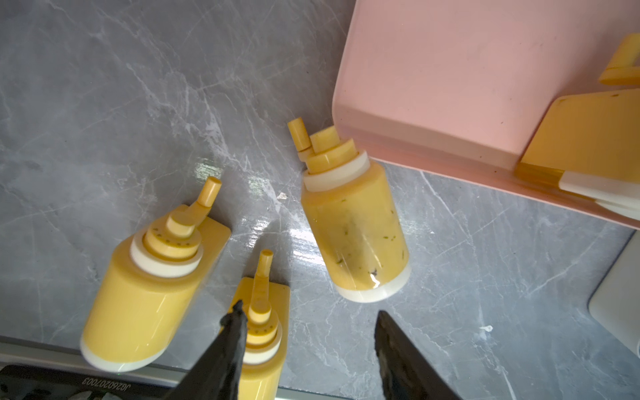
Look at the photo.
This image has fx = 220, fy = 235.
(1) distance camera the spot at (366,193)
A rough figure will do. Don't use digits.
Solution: Four inches.
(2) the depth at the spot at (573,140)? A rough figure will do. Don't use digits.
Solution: Six inches.
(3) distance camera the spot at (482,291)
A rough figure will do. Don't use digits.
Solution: Nine inches.
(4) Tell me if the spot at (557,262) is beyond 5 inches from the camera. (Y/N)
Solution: Y.
